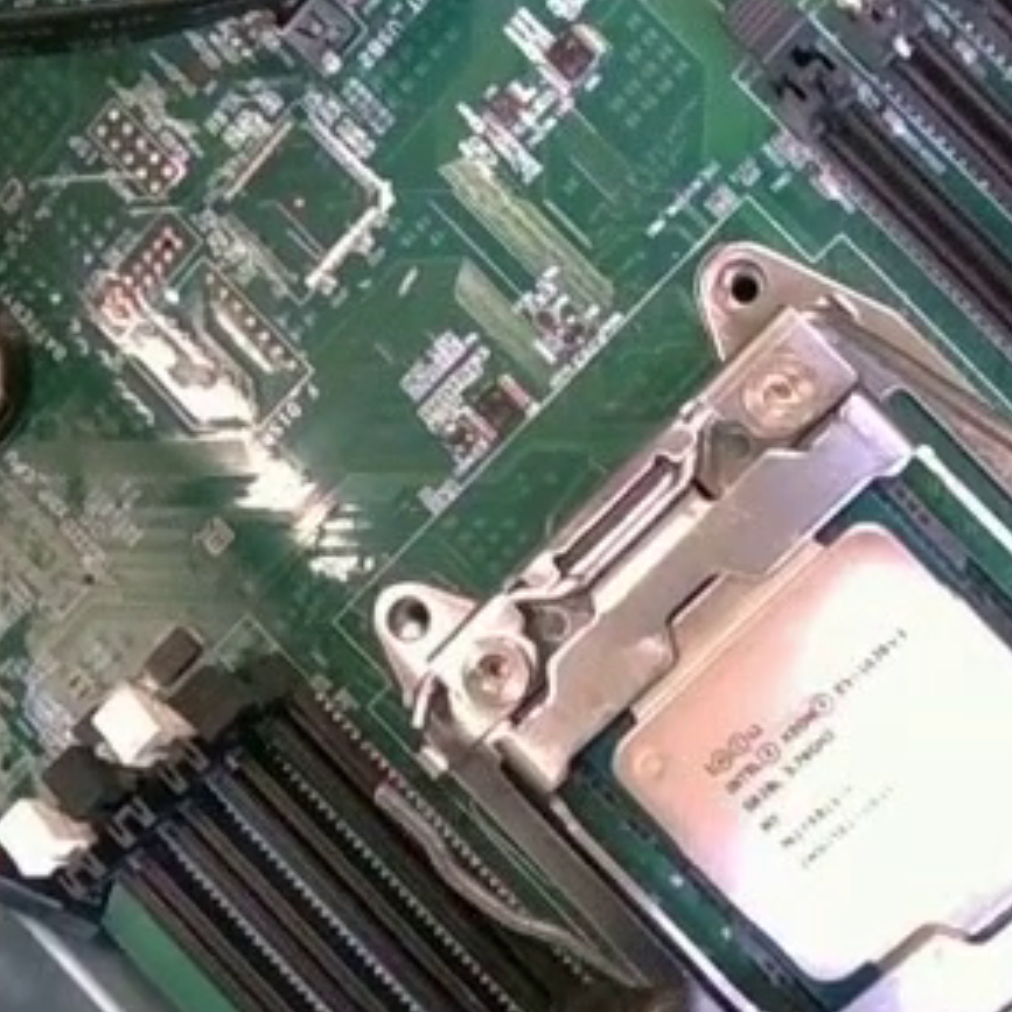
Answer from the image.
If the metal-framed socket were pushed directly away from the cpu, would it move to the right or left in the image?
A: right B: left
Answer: B: left
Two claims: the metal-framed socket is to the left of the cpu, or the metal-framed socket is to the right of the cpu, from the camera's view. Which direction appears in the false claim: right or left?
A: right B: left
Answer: A: right
